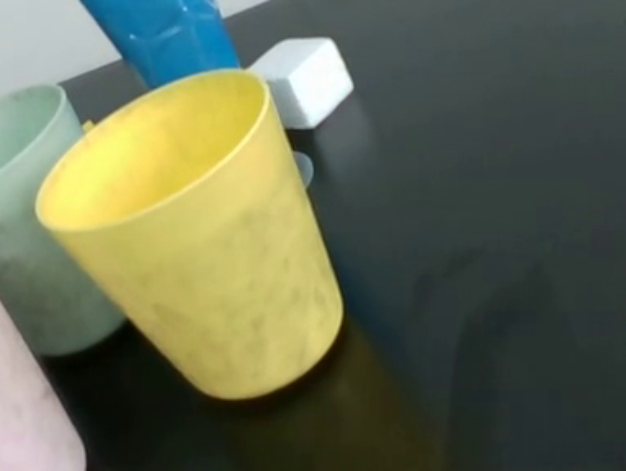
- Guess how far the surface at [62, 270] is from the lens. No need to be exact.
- 14 inches
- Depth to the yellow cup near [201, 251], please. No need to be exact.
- 11 inches
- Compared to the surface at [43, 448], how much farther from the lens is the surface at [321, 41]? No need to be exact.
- 5 inches
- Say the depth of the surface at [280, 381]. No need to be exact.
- 12 inches
